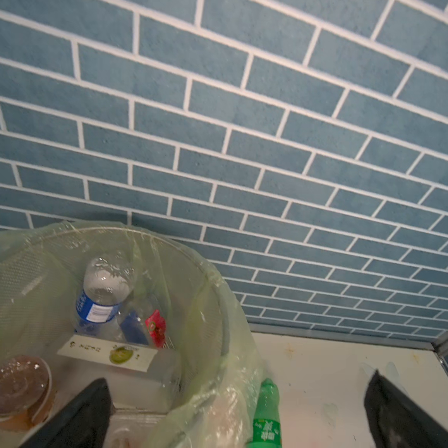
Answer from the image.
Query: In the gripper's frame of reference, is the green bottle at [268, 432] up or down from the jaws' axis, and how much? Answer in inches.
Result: Down: 15 in.
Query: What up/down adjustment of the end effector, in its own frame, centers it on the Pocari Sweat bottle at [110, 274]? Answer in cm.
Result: Down: 12 cm.
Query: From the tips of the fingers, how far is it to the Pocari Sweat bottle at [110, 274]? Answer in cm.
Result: Approximately 32 cm.
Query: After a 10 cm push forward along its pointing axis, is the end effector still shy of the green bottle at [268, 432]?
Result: Yes.
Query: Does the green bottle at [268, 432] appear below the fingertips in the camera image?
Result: Yes.
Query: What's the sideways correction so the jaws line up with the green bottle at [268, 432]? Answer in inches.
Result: Right: 2 in.
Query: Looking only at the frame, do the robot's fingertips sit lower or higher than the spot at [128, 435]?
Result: Higher.
